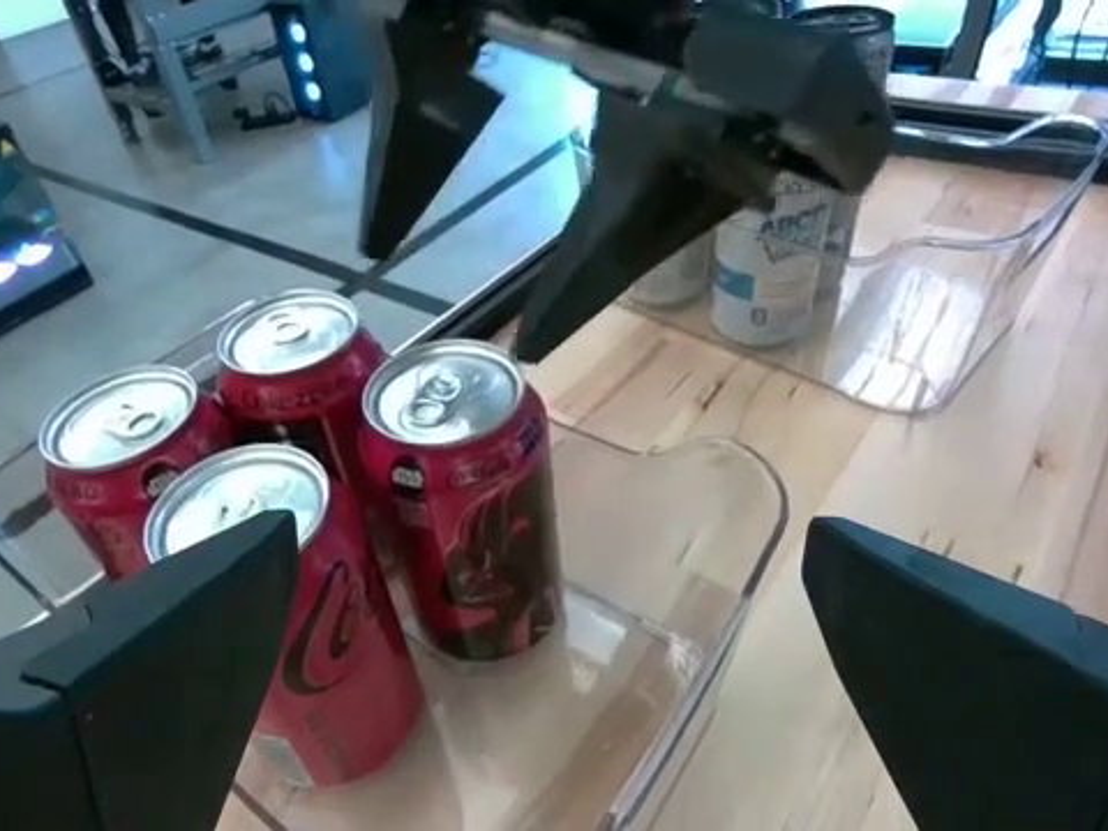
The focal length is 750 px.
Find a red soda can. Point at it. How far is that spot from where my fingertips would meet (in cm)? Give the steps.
Where the fingertips would meet: pixel (556, 553), depth ≈ 11.0 cm
Red soda can: pixel (139, 425), depth ≈ 25.2 cm
Ahead = object depth - fingertip depth = 25.2 - 11.0 = 14.2 cm
Right of the fingertips ≈ -12.8 cm
Down from the fingertips ≈ -1.8 cm
Straight-line distance = √(ahead² + right² + down²) = √(14.2² + (-12.8)² + (-1.8)²) = 19.2 cm
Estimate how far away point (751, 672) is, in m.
0.29
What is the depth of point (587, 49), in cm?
20.3
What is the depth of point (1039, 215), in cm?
51.5
